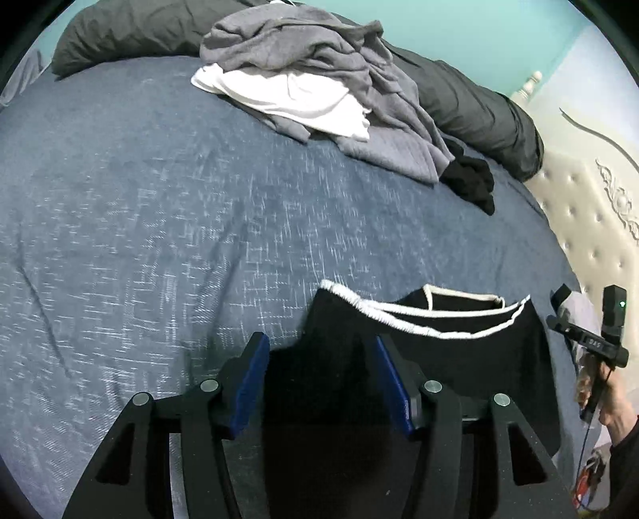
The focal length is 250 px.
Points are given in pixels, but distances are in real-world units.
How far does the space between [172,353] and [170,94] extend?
1.225ft

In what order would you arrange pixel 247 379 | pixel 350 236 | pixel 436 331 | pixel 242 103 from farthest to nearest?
pixel 242 103, pixel 350 236, pixel 436 331, pixel 247 379

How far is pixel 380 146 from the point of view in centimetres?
34.3

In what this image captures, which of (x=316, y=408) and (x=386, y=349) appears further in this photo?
(x=316, y=408)

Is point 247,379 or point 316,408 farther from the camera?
point 316,408

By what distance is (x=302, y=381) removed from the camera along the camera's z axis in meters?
0.147

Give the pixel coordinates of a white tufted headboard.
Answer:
(591, 224)

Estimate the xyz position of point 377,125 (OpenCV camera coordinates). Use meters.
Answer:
(0.101, -0.256, 0.366)

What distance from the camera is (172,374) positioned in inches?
4.83

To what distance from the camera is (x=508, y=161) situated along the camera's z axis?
0.687 m

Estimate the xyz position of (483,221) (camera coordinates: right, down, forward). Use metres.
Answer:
(0.337, -0.104, 0.419)

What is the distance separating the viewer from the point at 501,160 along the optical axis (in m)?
0.706

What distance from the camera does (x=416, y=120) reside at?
0.351 meters

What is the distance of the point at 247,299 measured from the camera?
167 millimetres

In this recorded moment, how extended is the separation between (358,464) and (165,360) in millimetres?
139

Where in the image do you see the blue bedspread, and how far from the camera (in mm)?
[160, 240], 159 mm

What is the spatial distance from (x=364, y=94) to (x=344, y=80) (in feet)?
0.136

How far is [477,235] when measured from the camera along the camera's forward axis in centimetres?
37.3

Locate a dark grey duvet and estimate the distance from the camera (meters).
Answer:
[479, 104], 0.573 meters

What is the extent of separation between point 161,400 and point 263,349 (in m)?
0.051
